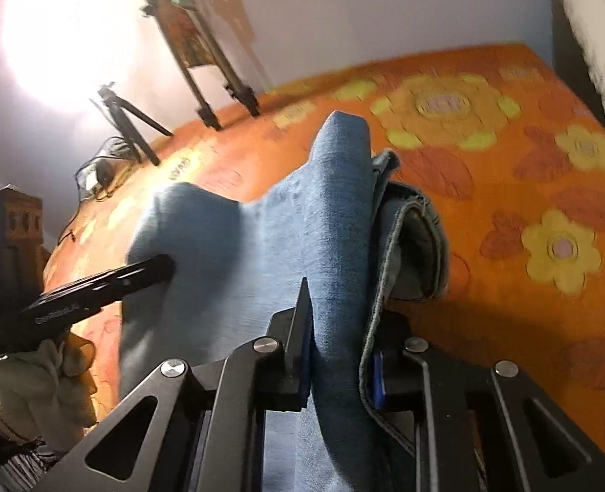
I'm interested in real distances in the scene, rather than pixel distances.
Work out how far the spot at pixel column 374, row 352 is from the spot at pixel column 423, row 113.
31.4 cm

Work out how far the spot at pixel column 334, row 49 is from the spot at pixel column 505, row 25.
30.7 cm

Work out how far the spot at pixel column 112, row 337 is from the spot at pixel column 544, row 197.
49.9 cm

